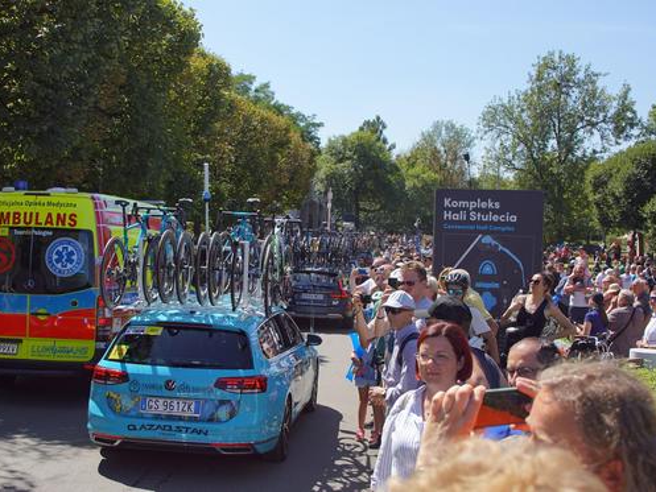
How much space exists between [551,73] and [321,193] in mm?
24131

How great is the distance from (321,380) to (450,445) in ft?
37.2

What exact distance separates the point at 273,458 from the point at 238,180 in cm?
3484

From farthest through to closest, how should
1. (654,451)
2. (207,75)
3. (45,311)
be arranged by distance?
(207,75) > (45,311) > (654,451)

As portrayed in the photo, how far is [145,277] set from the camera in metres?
8.95

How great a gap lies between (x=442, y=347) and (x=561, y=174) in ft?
149

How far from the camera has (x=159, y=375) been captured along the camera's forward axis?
688cm

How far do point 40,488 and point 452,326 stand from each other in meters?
4.48

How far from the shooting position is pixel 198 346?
718 centimetres

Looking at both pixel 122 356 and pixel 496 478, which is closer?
pixel 496 478

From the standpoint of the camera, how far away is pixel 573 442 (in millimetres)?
2074

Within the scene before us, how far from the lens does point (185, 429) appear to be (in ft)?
22.2

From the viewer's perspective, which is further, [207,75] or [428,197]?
[428,197]

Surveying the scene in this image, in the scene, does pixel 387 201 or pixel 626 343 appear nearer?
pixel 626 343

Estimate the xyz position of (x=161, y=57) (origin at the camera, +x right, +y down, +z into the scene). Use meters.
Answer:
(-4.90, -5.56, 22.31)

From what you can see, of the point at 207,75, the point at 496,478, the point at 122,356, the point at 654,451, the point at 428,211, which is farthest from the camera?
the point at 428,211

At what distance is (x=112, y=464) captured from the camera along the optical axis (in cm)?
729

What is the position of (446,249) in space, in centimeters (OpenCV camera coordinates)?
(198, 7, 1278)

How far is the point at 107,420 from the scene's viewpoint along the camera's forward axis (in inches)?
271

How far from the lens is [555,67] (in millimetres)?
46628

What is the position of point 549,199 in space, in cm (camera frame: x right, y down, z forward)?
(1335, -278, 4637)

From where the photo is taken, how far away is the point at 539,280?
853 cm

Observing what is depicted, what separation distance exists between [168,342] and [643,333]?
6.66 meters
